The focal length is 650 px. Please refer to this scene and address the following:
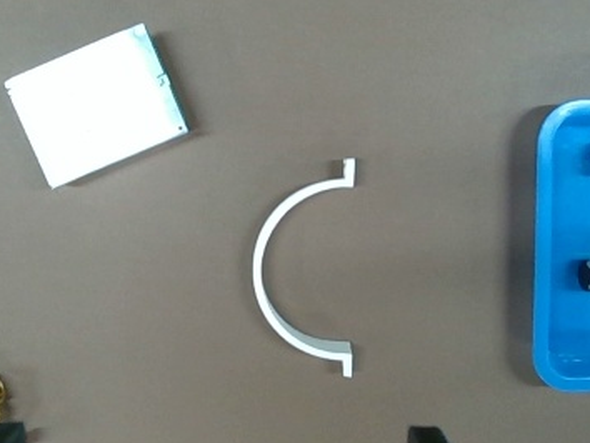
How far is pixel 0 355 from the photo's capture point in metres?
0.601

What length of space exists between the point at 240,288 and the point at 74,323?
0.162 m

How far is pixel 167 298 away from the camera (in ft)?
1.976

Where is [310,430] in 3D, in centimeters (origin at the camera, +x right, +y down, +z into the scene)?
(1.4, 20.2, 62.8)

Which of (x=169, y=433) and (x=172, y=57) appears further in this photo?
(x=169, y=433)

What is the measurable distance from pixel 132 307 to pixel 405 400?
0.276 meters

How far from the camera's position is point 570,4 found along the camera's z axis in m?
0.587

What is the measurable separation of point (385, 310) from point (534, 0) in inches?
12.21

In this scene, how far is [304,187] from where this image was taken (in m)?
0.595

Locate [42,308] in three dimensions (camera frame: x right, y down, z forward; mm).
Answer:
(-239, 83, 597)

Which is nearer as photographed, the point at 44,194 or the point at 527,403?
the point at 44,194

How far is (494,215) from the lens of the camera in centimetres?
60.9

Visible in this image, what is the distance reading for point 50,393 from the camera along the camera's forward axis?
1.998 ft

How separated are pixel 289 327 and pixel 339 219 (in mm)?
110

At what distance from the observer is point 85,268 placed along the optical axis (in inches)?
23.40

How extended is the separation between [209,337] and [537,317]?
299 mm

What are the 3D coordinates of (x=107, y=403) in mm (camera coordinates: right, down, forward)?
(-181, 176, 613)

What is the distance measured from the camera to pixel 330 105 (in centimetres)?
58.7

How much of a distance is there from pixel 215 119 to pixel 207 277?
0.481 feet

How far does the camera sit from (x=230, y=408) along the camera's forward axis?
2.036ft

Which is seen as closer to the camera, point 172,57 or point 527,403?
point 172,57
